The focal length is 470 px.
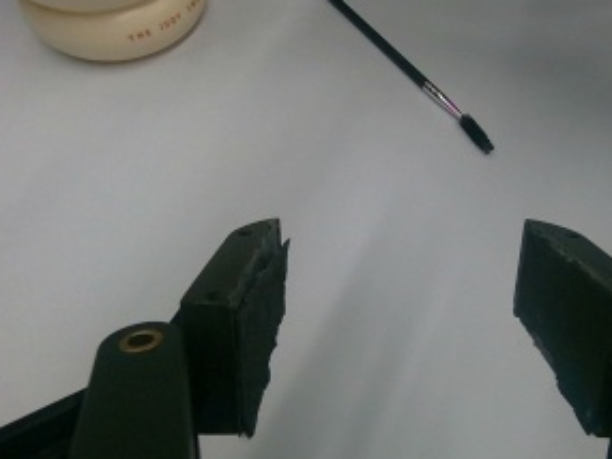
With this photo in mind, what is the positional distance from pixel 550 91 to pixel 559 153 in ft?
0.150

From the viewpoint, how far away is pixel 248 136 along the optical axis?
25.4cm

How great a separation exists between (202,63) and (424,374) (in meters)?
0.211

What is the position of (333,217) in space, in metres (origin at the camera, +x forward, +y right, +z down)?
(0.230, 0.014, -0.006)

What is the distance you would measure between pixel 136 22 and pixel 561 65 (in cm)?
24.8

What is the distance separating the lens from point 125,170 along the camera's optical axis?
0.248 metres

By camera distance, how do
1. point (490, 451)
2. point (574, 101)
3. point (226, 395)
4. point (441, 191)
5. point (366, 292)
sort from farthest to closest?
point (574, 101), point (441, 191), point (366, 292), point (490, 451), point (226, 395)

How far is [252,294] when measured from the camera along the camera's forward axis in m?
0.079

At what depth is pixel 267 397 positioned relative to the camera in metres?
0.194

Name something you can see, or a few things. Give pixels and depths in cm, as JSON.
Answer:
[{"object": "cream holder", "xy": [104, 18], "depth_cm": 25.3}]

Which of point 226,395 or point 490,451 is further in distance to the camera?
point 490,451

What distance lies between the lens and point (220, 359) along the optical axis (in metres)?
0.073

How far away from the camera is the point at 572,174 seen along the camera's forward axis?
236 mm

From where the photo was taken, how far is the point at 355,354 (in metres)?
0.200

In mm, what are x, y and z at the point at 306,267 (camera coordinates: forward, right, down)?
(219, 1, 17)

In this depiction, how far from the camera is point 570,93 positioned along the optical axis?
261 millimetres

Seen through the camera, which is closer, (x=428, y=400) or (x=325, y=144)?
(x=428, y=400)

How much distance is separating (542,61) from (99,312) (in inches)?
11.05
